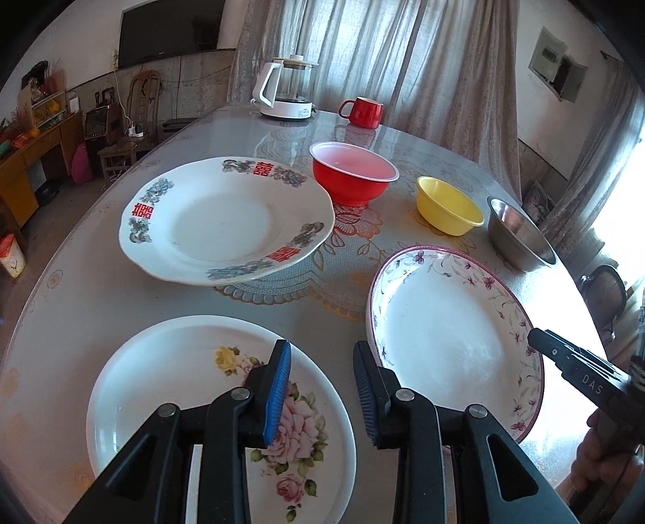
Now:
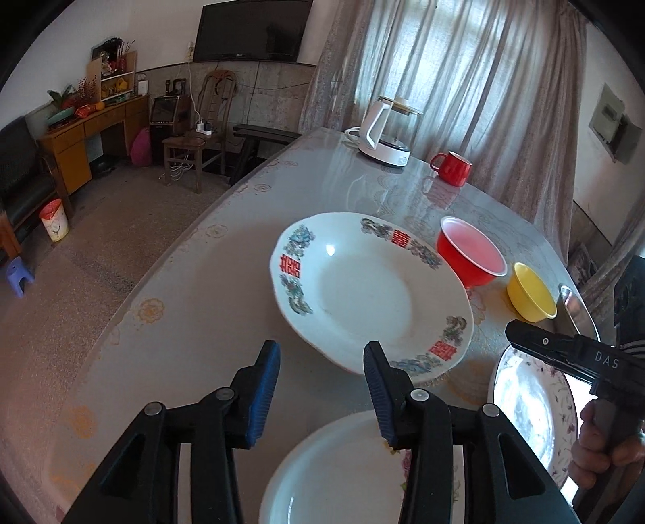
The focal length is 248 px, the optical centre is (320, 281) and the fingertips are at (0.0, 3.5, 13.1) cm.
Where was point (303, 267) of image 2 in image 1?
[157, 210]
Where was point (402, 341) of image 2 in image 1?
[247, 257]
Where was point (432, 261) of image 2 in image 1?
[296, 181]
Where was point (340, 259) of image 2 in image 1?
[200, 201]
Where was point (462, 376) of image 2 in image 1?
[338, 290]
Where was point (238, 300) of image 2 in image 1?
[113, 253]
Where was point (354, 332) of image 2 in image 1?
[194, 255]
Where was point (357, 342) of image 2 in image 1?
[189, 261]
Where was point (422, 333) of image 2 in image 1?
[272, 246]
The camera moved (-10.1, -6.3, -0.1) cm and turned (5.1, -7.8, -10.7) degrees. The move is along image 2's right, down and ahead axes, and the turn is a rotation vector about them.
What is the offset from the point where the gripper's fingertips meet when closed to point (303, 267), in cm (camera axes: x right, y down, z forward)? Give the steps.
Same point in image 1: (157, 210)
Lens distortion: too large to triangulate
Estimated depth ≈ 22.0 cm
Right of the camera = (x - centre x) * depth / focal length = (303 - 320) * 22.0 / 248 = -1.5 cm
Down from the camera = (y - centre y) * depth / focal length = (267 - 281) * 22.0 / 248 = -1.2 cm
Offset = (right, down, depth) - fingertips = (-1.5, -1.2, 22.0) - (0.0, 3.5, 13.1) = (-1.5, -4.7, 8.9) cm
Between the fingers? no
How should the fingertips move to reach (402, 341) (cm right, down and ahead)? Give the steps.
Same point in image 1: (247, 257)
Lens distortion: small
With the camera's turn undone = (247, 257) rotated by (-5.1, 7.8, 10.7) degrees = (286, 270)
Disparity in x = 286 - 402 = -116 px
Pixels from centre = 286 - 320 = -34 px
Depth = (focal length * move right - pixels from centre * move ahead) / disparity = (248 * (-10.1) - (-34) * (-0.1)) / (-116) = (-2504.8 - 3.4) / (-116) = -2508.2 / (-116) = 21.6 cm
Right of the camera ≈ 7.6 cm
Down from the camera ≈ 5.6 cm
Offset = (right, down, depth) - fingertips = (7.6, 5.6, 21.6) - (0.0, 3.5, 13.1) = (7.6, 2.1, 8.5) cm
Between the fingers? no
